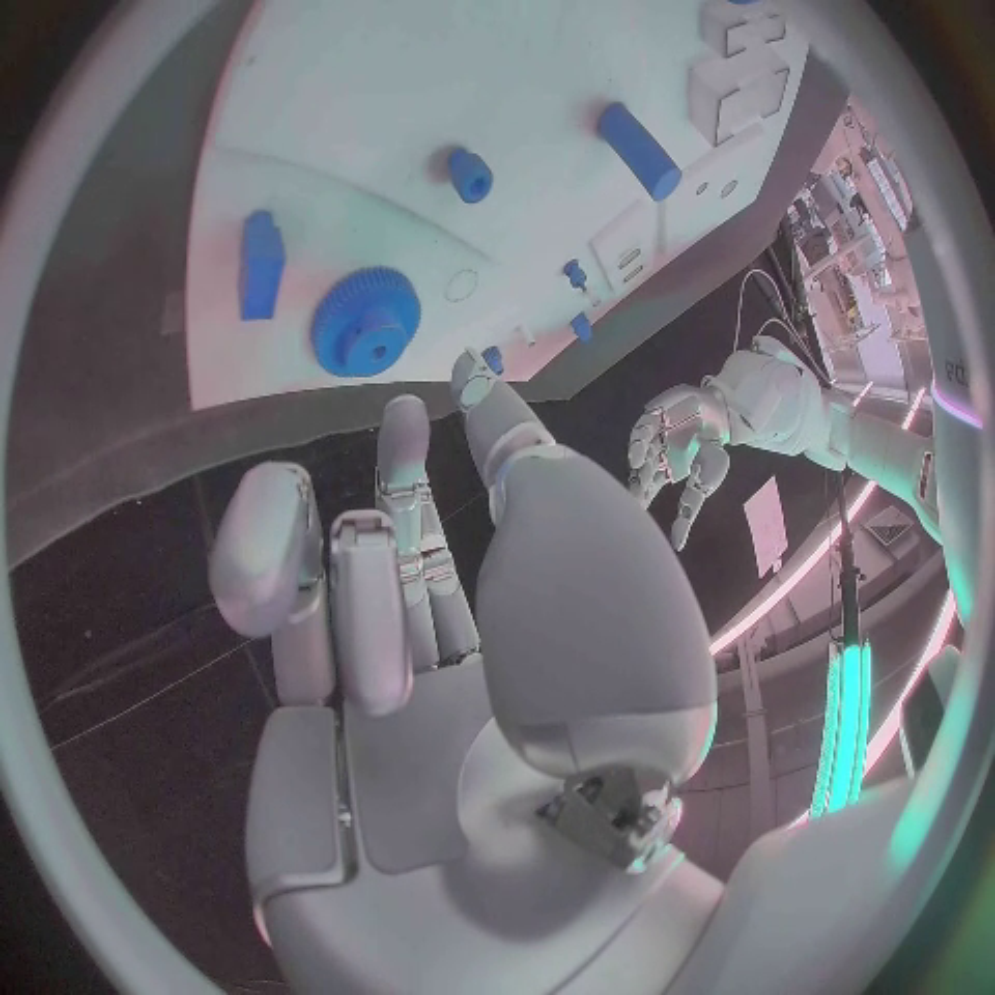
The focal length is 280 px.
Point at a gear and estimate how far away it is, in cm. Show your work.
Position in the image: (365, 320)
Edges: (365, 268), (365, 376)
Apparent size = 376 − 268 = 108 px
Actual size ≈ 4.7 cm
Distance from the camera = focal length × actual size / apparent size = 280 × 4.7 / 108 = 12.2 cm
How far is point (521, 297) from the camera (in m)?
0.208
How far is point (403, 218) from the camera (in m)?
0.095
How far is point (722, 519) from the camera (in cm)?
90.7
